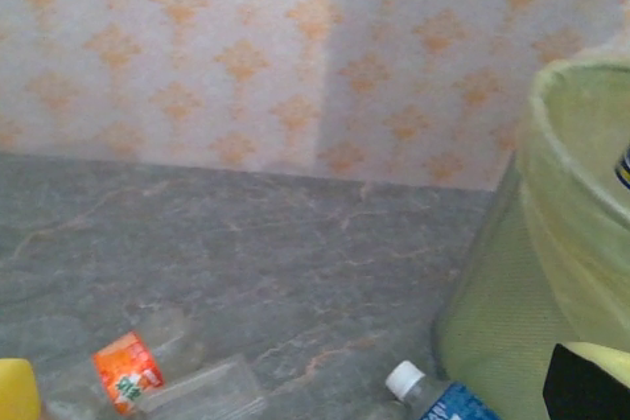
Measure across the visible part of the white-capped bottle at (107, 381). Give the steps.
Actual size ~ 5.2 cm
Edge pixels: (93, 356), (126, 413)
Size in the image = sqrt((126 - 93)**2 + (413 - 356)**2) = 66 px
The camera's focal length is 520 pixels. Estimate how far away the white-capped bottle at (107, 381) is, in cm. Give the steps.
Distance = focal length * actual size / size in the image = 520 * 5.2 / 66 = 41.0 cm
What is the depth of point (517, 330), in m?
0.386
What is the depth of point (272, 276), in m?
0.568
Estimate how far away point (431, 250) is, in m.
0.634
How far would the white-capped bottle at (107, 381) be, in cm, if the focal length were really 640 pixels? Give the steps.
Distance = focal length * actual size / size in the image = 640 * 5.2 / 66 = 50.4 cm
